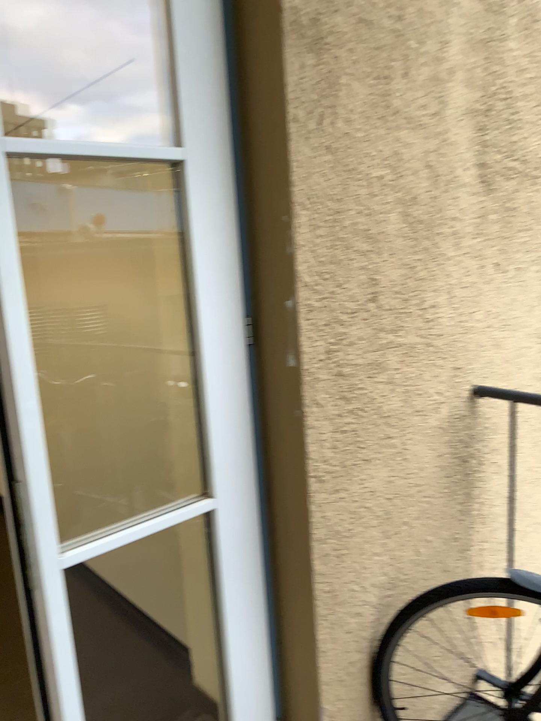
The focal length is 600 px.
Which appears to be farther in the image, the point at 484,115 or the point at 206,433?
the point at 484,115

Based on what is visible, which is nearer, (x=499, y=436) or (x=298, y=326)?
(x=298, y=326)

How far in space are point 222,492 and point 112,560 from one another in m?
1.52

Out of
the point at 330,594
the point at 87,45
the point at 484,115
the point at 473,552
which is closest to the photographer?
the point at 330,594

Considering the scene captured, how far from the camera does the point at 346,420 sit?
147 centimetres

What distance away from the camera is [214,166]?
1325 mm

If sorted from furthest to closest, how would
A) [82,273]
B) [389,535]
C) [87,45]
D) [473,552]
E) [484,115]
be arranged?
[82,273], [87,45], [473,552], [484,115], [389,535]

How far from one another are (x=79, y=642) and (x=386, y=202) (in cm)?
206

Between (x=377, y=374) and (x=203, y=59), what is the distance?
841 millimetres

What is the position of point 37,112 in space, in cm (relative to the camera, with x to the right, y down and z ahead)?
(-97, -100, 249)

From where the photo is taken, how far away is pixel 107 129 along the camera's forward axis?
2.06 m

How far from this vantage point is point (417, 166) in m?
1.56

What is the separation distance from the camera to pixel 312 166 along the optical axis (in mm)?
1325

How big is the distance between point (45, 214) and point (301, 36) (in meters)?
1.74

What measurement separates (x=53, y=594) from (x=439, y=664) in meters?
1.27

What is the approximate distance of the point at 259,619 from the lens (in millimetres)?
1543

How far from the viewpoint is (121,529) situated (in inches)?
48.9

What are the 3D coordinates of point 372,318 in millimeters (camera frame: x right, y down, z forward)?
(257, -86, 1502)

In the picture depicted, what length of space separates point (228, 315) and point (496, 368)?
0.98 meters

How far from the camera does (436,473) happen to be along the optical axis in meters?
1.76

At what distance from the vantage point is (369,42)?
140 centimetres

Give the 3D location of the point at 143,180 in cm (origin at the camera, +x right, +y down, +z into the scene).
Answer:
(-39, -54, 188)

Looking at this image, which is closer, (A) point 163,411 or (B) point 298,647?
(B) point 298,647
